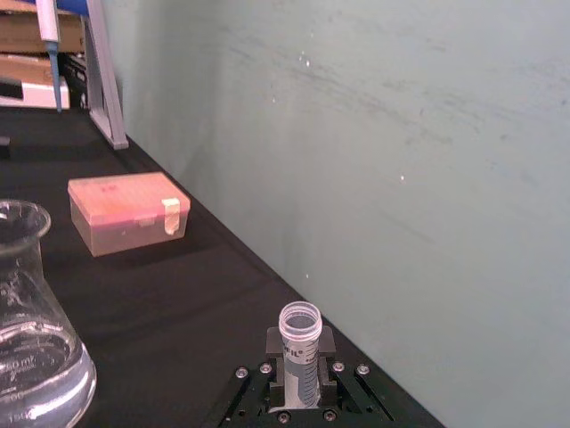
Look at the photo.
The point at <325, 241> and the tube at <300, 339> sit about 71.0 cm from each other.
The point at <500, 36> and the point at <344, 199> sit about 39.9 cm from each other.
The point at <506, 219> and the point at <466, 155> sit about 12.2 cm from each other.
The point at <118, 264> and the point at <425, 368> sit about 64.0 cm from each other.
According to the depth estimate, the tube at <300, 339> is 14.1 cm from the camera.
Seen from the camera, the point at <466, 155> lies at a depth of 58.4 cm.
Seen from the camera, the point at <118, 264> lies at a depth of 38.5 cm.
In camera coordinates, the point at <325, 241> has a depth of 84.6 cm.
